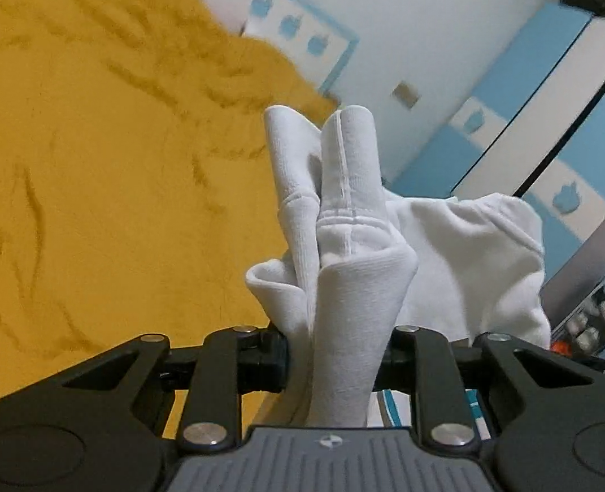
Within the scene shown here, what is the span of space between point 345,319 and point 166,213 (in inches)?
22.21

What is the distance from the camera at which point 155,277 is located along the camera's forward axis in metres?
0.505

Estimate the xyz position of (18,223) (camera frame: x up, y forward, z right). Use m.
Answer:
(0.018, 0.403, -0.328)

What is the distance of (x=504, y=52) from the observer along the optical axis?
2.086m

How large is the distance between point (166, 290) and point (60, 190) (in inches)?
7.77

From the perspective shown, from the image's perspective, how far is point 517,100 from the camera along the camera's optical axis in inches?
74.90

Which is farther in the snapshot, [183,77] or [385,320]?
[183,77]

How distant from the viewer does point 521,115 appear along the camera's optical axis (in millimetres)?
1854

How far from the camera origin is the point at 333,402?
4.05 inches

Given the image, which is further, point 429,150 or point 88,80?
point 429,150

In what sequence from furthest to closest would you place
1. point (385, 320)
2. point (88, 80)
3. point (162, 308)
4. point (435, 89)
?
point (435, 89) → point (88, 80) → point (162, 308) → point (385, 320)

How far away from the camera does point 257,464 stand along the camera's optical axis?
5.9cm

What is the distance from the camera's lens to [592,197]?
1429 millimetres

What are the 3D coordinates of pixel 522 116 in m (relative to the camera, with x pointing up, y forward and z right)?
(0.646, 1.843, 1.116)

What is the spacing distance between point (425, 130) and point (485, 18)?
769mm

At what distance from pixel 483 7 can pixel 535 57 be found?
0.412m

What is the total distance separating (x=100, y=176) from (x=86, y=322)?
0.272 metres

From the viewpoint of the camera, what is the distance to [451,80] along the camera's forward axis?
7.091 feet

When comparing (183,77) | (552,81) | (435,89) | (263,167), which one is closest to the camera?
(263,167)

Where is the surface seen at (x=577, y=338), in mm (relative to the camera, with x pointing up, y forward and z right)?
(-438, 1541, 1207)

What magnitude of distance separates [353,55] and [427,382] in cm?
216.0

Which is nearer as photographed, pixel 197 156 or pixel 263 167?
pixel 197 156

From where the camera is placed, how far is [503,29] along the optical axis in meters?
2.007
